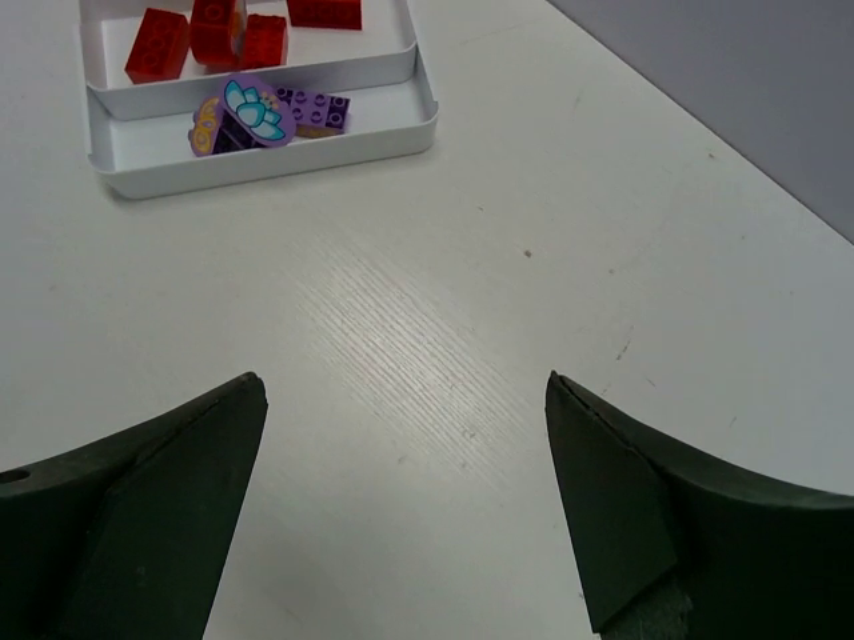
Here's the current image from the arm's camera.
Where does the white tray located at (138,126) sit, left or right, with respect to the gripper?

left

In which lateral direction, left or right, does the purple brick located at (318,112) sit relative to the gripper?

left

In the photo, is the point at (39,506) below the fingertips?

yes

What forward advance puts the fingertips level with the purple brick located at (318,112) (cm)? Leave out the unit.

32.2

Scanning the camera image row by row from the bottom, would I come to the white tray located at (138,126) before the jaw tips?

no

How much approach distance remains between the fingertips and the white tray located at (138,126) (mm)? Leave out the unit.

321

